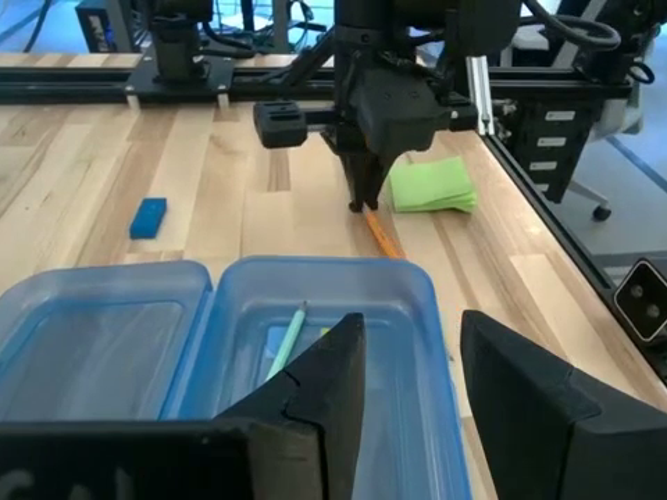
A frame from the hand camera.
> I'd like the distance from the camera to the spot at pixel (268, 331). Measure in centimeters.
31.0
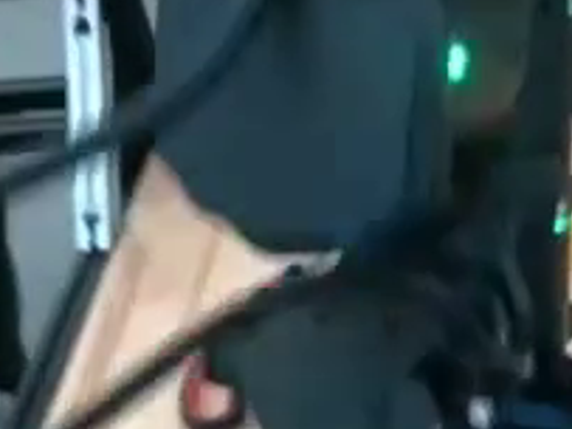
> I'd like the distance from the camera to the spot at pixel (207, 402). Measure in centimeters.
45.7
